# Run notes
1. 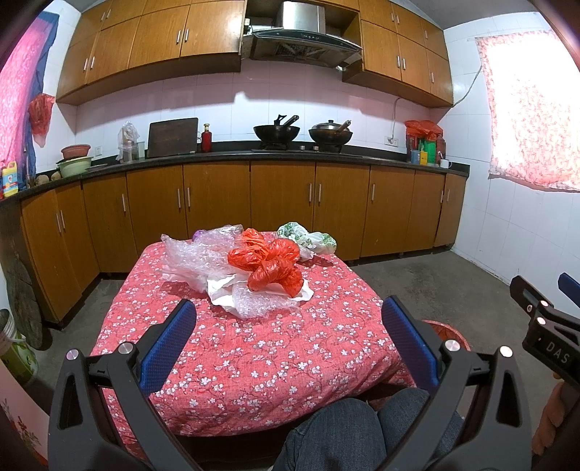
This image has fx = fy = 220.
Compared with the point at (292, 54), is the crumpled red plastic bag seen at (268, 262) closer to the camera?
yes
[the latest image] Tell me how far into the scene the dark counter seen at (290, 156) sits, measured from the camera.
122 cm
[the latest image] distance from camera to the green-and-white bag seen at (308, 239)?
55 cm
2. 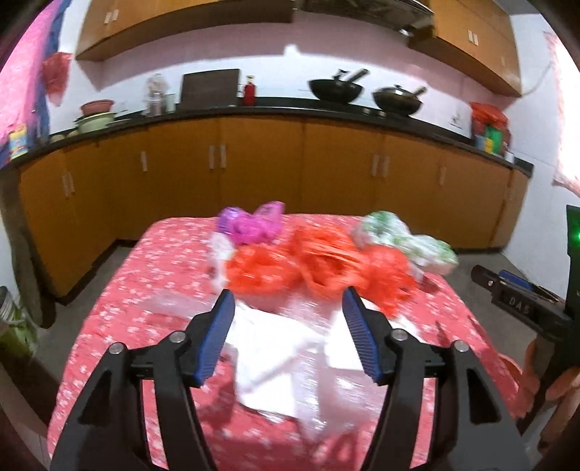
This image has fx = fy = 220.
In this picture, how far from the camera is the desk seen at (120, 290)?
26 cm
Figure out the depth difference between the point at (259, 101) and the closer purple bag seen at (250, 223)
92 cm
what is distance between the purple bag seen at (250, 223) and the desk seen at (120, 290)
25 cm
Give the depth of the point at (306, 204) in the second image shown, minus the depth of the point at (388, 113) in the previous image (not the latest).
-74 cm
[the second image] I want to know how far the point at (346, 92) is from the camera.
98 cm
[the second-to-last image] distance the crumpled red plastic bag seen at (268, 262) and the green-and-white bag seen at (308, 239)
19 cm
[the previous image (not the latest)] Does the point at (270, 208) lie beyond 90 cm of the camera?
yes
